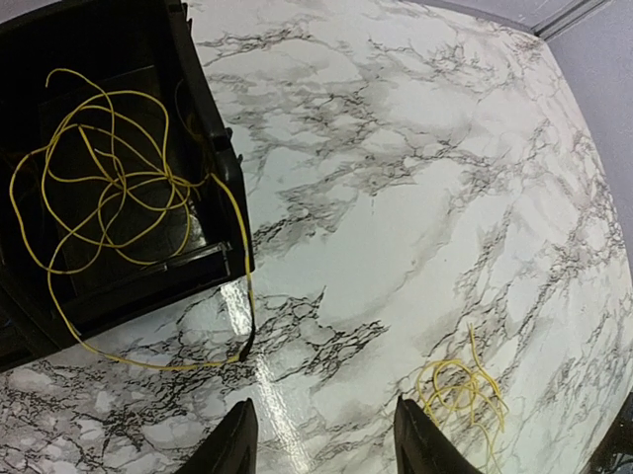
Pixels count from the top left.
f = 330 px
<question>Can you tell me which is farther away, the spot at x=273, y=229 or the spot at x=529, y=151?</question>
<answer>the spot at x=529, y=151</answer>
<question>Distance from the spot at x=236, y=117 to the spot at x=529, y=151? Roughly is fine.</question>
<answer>34 cm</answer>
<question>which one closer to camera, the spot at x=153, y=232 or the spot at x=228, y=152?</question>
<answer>the spot at x=228, y=152</answer>
